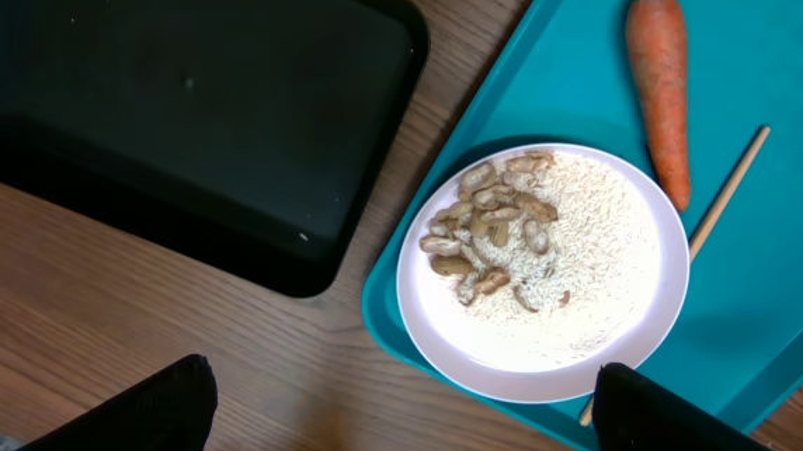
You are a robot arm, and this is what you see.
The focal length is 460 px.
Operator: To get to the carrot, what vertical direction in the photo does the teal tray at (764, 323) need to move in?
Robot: up
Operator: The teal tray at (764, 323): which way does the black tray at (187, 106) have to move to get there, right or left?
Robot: right
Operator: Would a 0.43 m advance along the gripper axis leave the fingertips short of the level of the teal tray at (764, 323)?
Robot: no
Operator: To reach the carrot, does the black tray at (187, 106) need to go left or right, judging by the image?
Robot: right
